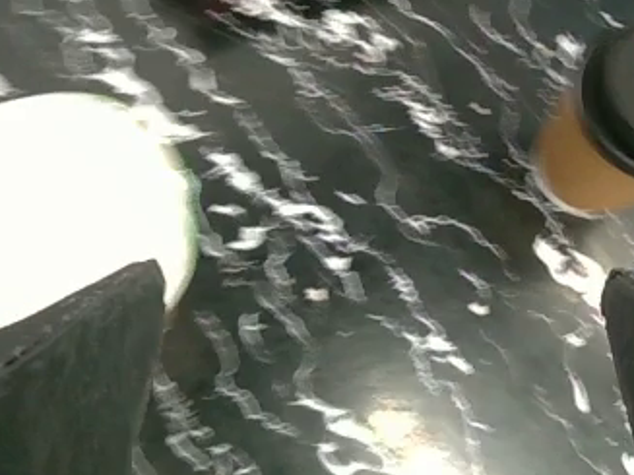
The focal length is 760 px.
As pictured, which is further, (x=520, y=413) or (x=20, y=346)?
(x=520, y=413)

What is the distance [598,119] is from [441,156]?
0.372ft

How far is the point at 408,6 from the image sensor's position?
479mm

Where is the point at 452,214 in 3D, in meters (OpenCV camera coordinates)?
(0.080, -0.014, 0.436)

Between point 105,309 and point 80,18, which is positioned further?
point 80,18

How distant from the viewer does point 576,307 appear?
0.425 metres

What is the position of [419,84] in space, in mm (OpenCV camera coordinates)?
(64, -95, 462)

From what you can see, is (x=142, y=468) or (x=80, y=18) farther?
(x=80, y=18)

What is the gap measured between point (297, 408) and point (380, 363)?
0.161 feet

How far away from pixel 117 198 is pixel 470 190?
232 mm

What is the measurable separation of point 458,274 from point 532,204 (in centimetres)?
6.5

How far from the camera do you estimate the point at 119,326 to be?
0.128m

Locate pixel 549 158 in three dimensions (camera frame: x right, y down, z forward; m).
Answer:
(0.132, -0.045, 0.417)

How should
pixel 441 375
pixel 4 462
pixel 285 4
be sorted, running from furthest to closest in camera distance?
pixel 285 4
pixel 441 375
pixel 4 462

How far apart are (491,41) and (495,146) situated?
75mm

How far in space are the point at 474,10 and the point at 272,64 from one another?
140 mm

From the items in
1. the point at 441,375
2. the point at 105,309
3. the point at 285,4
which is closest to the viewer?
the point at 105,309

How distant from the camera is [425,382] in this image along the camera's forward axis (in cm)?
40.5

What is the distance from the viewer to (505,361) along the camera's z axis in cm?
41.2

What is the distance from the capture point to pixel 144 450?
385 millimetres

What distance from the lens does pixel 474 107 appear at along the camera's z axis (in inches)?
18.11

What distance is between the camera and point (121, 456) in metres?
0.133

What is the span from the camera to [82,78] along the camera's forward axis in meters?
0.444
